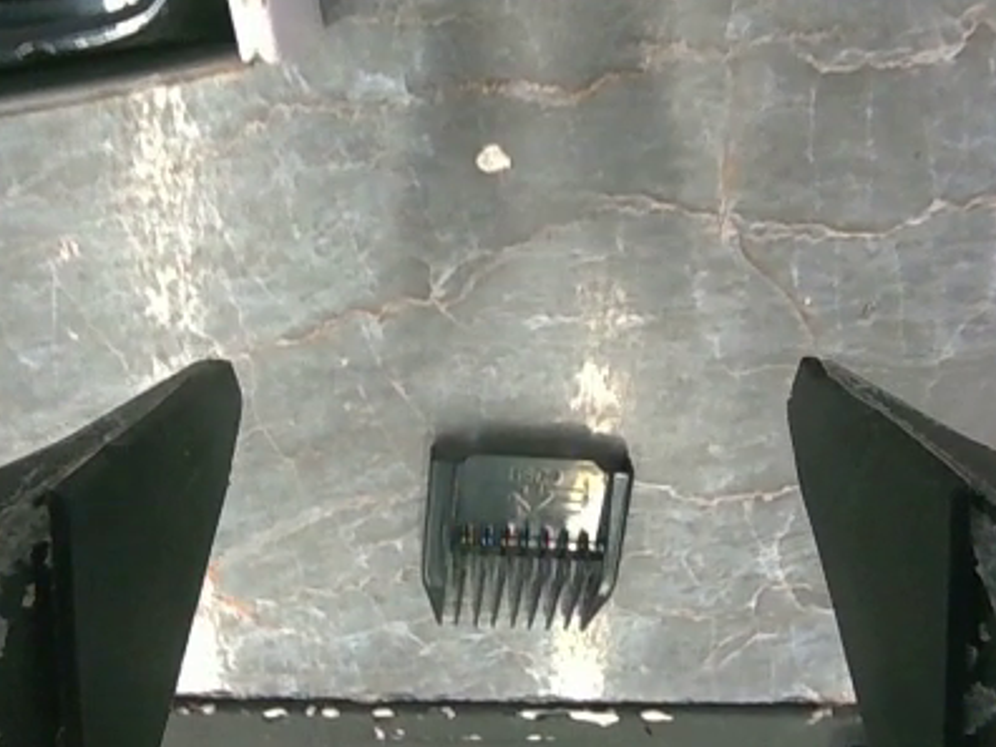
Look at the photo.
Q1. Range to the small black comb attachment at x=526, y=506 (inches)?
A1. 9 inches

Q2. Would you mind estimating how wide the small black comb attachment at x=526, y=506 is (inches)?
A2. 2 inches

